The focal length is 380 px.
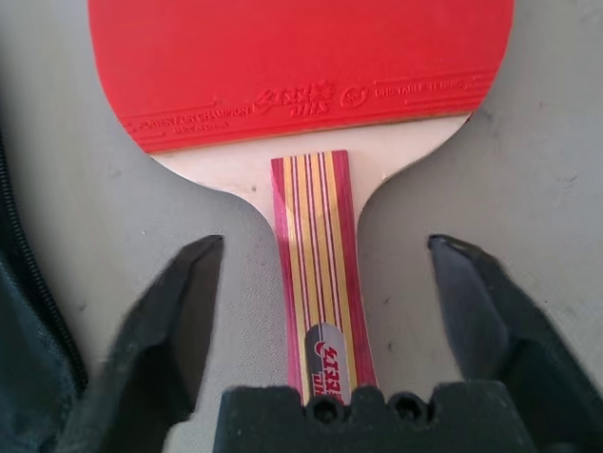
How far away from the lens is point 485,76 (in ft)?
0.359

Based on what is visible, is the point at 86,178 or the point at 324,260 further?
the point at 86,178

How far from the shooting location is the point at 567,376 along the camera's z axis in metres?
0.068

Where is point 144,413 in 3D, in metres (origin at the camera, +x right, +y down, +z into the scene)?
(-0.029, 0.035, 0.069)

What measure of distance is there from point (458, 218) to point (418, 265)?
0.021 metres

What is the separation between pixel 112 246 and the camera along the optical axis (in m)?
0.144

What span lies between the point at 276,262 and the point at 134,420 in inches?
2.97

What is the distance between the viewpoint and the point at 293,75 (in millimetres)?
111

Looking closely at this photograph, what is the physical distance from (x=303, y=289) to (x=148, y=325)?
46 millimetres

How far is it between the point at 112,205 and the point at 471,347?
0.134 metres

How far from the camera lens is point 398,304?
0.127m

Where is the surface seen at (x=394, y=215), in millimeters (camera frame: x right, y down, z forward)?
(32, -4, 131)

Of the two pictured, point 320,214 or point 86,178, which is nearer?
point 320,214

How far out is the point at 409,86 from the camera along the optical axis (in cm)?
11.1

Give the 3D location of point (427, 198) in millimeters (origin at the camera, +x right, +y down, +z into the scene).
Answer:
(43, -10, 130)

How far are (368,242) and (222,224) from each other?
0.054m

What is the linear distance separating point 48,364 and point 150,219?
0.065 metres

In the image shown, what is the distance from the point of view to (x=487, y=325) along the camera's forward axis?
85 millimetres

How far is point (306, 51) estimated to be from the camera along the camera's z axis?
0.110 m

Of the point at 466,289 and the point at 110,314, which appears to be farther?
the point at 110,314

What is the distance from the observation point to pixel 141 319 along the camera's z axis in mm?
78
